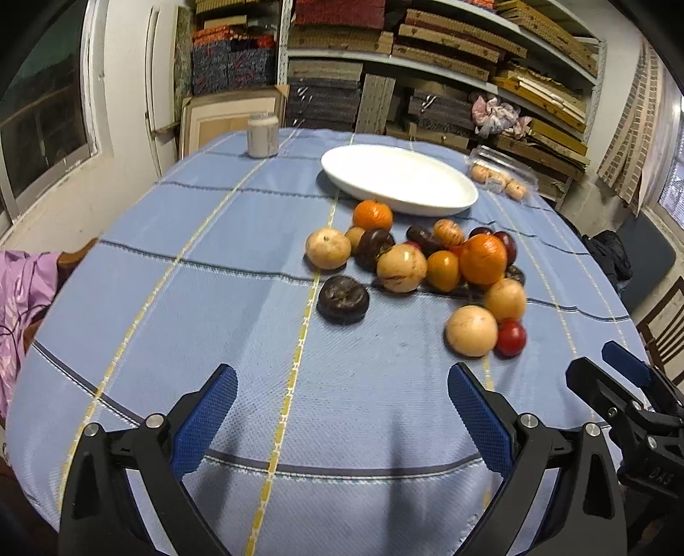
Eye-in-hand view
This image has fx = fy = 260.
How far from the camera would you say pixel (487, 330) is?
About 19.1 centimeters from the camera.
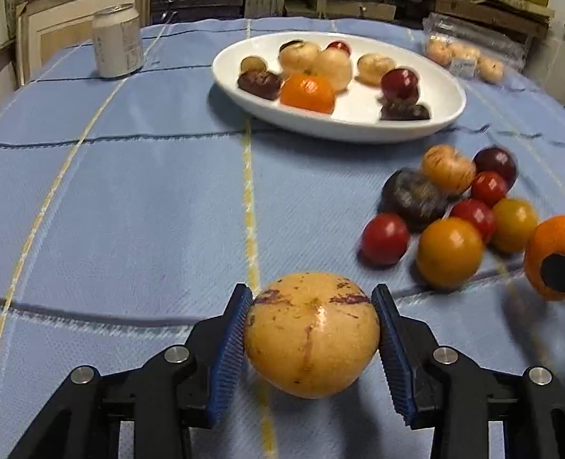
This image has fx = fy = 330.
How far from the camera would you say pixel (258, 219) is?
About 20.4 centimeters from the camera.
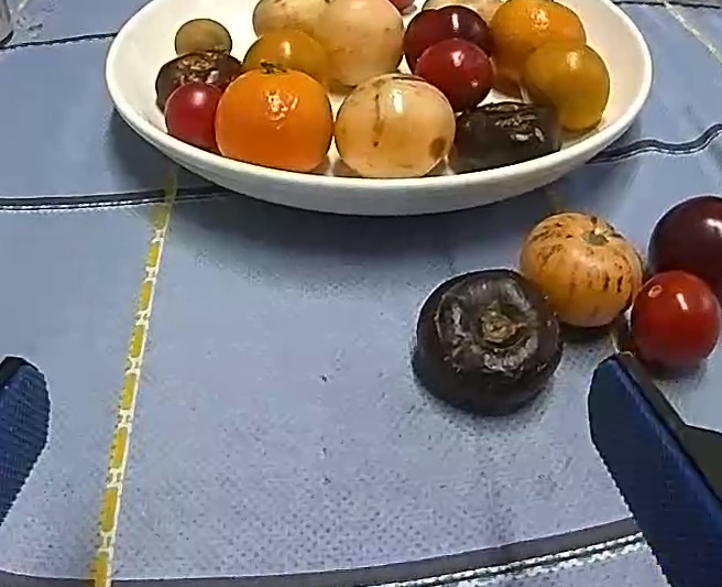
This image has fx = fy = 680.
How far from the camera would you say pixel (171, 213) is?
About 26.4 centimeters from the camera.
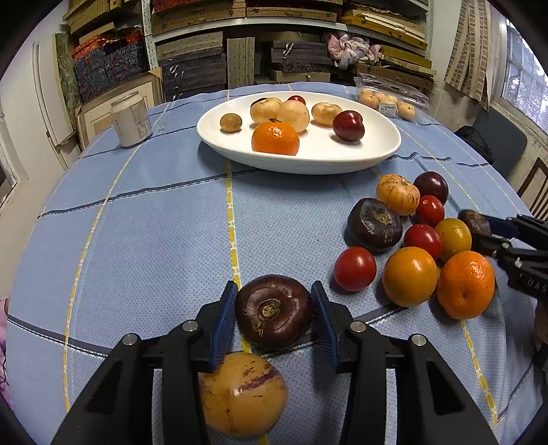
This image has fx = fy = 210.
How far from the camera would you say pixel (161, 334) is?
About 10.8 centimeters from the camera.
